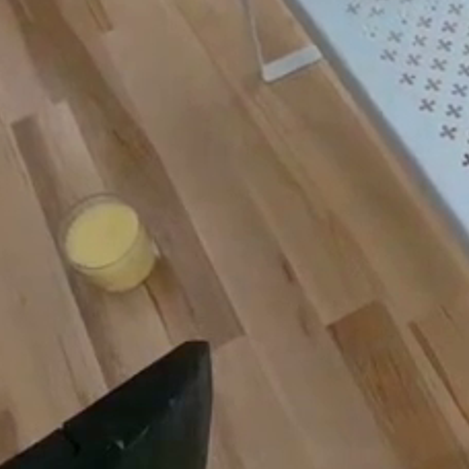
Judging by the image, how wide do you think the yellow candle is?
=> 2.3in.
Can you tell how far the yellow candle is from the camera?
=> 15.6in.
